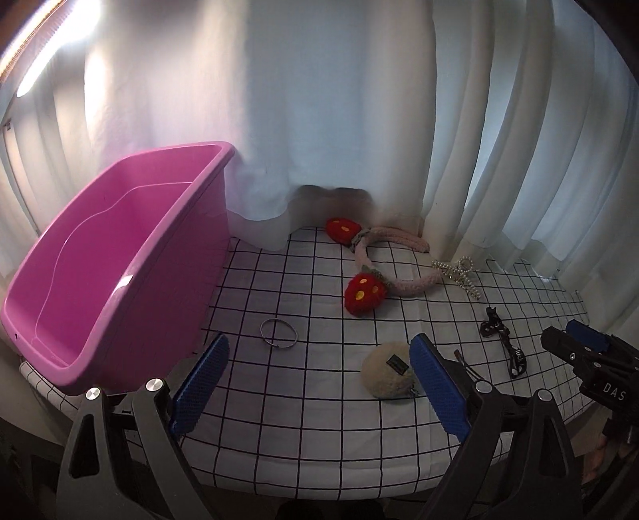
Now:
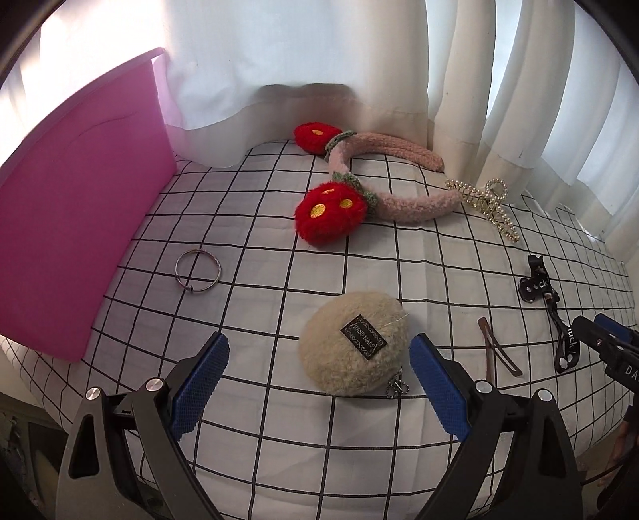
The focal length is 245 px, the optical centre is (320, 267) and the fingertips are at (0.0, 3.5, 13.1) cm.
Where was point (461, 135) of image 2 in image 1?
[443, 231]
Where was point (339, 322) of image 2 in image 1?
[384, 359]
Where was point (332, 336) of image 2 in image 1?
[382, 366]
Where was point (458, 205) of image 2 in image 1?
[439, 279]
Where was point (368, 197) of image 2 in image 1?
[387, 284]
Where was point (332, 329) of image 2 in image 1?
[381, 362]
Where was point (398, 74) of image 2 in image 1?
[406, 188]
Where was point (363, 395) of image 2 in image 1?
[396, 397]
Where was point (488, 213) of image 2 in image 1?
[459, 281]
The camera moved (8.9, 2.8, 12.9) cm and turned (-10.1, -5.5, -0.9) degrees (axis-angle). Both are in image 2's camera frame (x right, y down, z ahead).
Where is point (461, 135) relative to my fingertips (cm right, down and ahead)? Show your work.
Match in image 1: (443, 231)
Lens distortion: too large to triangulate
Depth by eye ≈ 21.7 cm
Right of the camera ≈ 16.2 cm
Down from the camera ≈ -15.1 cm
Offset = (right, down, depth) − fingertips = (16.2, -15.1, 21.7) − (0.0, 3.5, 13.1) = (16.2, -18.6, 8.6) cm
Would closing now pinch that exact spot? no
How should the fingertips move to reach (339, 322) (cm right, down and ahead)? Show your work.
Match in image 1: (384, 359)
Lens distortion: too large to triangulate
Depth by eye ≈ 14.5 cm
Right of the camera = (x − centre x) × depth ÷ focal length = (339 − 320) × 14.5 ÷ 245 = 1.1 cm
Down from the camera = (y − centre y) × depth ÷ focal length = (322 − 267) × 14.5 ÷ 245 = 3.3 cm
Offset = (right, down, depth) − fingertips = (1.1, 3.3, 14.5) − (0.0, 3.5, 13.1) = (1.1, -0.2, 1.4) cm
Would closing now pinch that exact spot? maybe
